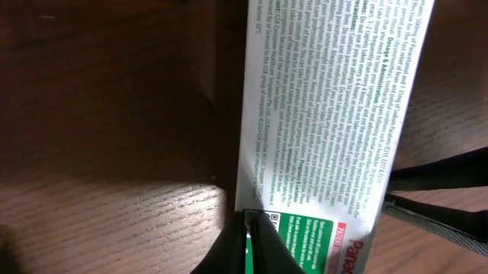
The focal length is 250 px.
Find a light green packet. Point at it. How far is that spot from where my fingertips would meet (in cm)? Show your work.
Where the fingertips would meet: pixel (243, 225), depth ~ 9.5 cm
Light green packet: pixel (332, 49), depth ~ 7.5 cm
Forward = object depth - fingertip depth = 7.5 - 9.5 = -2.0 cm
Right of the fingertips ~ 2.7 cm
Down from the fingertips ~ -6.0 cm
Distance = sqrt(forward**2 + right**2 + down**2) = sqrt((-2.0)**2 + 2.7**2 + (-6.0)**2) = 6.9 cm
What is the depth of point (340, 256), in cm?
9.5
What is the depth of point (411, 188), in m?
0.115
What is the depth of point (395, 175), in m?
0.116
